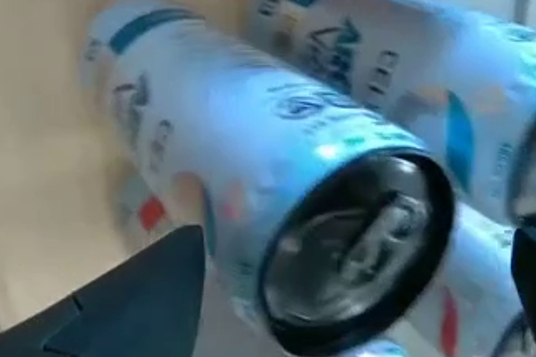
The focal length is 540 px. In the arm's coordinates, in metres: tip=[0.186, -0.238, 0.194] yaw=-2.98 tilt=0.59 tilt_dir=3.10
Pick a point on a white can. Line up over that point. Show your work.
White can: at (508, 95)
Going straight down, the gripper lands at: (340, 220)
Error right in the picture ≈ 0.056 m
Error up in the picture ≈ 0.016 m
Picture right, in the arm's axes = (cos(yaw), sin(yaw)) = (cos(-2.98), sin(-2.98)) = (-0.987, -0.161)
Picture up, in the arm's axes = (-sin(yaw), cos(yaw)) = (0.161, -0.987)
Move = error right × picture right + error up × picture up = 0.056 × (-0.987, -0.161) + 0.016 × (0.161, -0.987) = (-0.053, -0.025) m
Target = tip + move = (0.186, -0.238) + (-0.053, -0.025) = (0.133, -0.263) m
Distance to move = √((-0.053)² + (-0.025)²) = 0.059 m
Lined up before the move (within 0.02 m)? 0.059 ≥ 0.02, so no
